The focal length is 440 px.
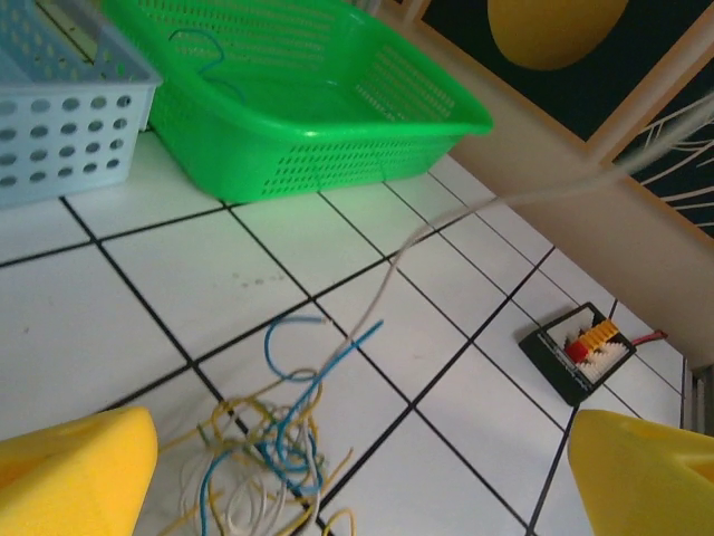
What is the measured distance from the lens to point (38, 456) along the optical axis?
71 mm

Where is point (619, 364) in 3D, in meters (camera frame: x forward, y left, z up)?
(0.416, -0.252, -0.089)

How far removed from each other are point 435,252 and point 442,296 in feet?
0.20

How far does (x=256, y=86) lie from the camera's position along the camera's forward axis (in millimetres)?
488

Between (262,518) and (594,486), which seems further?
(262,518)

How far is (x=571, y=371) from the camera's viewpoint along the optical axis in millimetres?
367

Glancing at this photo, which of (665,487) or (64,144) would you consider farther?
(64,144)

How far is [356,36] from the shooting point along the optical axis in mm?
565

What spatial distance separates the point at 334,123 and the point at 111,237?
160 mm

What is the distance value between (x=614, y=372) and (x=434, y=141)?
291 mm

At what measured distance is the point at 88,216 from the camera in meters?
0.28

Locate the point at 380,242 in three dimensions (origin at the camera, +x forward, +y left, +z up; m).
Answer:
(0.404, -0.024, 0.025)

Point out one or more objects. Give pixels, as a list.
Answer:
- cables [262,458]

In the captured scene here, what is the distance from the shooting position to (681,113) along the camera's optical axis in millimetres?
525

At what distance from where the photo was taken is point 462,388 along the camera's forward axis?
0.32 metres

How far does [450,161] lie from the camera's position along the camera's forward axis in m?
0.62

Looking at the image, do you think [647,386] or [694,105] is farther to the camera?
[694,105]

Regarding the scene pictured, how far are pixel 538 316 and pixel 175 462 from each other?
362 millimetres
